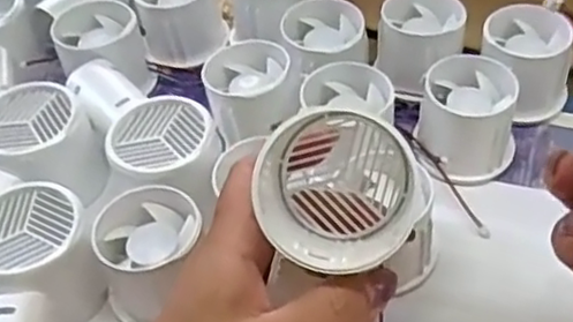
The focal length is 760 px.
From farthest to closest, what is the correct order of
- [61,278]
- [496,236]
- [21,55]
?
[21,55], [496,236], [61,278]

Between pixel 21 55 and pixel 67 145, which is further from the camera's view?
pixel 21 55

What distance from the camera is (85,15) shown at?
1.615ft

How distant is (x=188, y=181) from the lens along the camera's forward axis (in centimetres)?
39.1

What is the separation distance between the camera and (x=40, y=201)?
38.6cm

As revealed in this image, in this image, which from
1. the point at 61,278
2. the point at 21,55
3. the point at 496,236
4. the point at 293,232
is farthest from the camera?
the point at 21,55

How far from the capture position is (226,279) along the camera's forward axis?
28.2 cm

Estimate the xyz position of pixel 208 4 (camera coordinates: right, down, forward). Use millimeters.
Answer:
(-51, -103, 503)

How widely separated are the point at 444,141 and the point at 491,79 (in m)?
0.05

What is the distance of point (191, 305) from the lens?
284 mm

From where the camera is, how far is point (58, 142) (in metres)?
0.41

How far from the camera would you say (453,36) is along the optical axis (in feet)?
1.47

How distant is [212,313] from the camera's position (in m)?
0.28

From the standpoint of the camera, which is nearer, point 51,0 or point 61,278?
point 61,278

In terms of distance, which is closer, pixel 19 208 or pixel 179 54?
pixel 19 208

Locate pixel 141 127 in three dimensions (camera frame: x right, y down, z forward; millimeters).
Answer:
(-77, -18, 411)

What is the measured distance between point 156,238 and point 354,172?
0.10 meters

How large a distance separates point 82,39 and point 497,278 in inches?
11.34

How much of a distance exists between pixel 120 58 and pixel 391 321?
233 mm

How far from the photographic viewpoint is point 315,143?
325 mm

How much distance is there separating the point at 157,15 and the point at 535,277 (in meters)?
0.28

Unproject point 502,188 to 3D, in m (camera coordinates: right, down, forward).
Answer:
(0.120, 0.015, 0.419)

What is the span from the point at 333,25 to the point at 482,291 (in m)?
0.19
